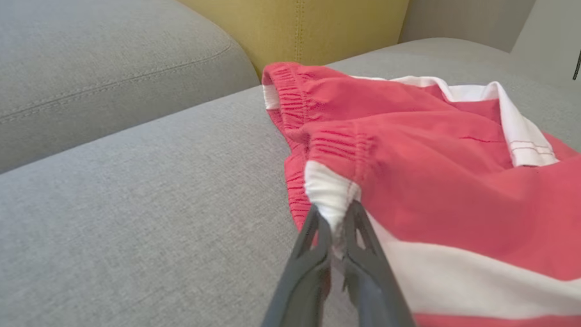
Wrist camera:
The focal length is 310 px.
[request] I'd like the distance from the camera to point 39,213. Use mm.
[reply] 184 millimetres.
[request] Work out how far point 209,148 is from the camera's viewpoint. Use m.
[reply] 0.229 metres.
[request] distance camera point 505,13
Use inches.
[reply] 20.7 inches.
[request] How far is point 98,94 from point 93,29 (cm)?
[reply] 10.5 centimetres.
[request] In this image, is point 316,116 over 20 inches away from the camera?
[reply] No.
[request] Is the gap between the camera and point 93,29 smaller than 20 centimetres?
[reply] No.
